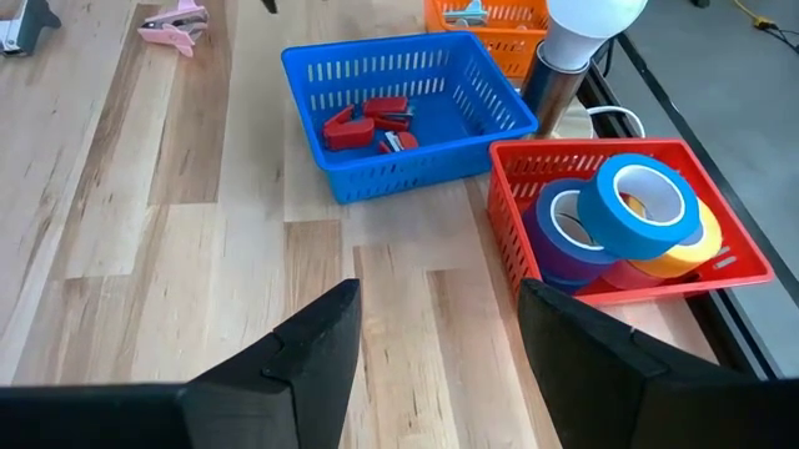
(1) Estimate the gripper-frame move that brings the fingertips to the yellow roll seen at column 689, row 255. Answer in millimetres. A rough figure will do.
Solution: Right by 160 millimeters / down by 46 millimeters / forward by 125 millimeters.
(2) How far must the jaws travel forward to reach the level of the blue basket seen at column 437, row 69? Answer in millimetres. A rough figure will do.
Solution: 267 millimeters.
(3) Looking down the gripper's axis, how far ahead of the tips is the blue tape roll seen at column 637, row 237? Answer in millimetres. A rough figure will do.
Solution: 106 millimeters.
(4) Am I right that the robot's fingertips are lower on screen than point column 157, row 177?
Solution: Yes.
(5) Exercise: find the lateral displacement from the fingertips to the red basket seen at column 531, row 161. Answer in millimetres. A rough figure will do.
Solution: Right by 74 millimeters.
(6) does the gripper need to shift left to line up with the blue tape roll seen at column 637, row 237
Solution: No.
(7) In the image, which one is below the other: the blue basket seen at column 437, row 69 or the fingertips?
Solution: The fingertips.
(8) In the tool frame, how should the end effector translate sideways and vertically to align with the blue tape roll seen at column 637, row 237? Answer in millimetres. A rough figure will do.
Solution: Right by 114 millimeters / down by 27 millimeters.
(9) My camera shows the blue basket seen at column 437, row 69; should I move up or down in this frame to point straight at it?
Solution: Up.
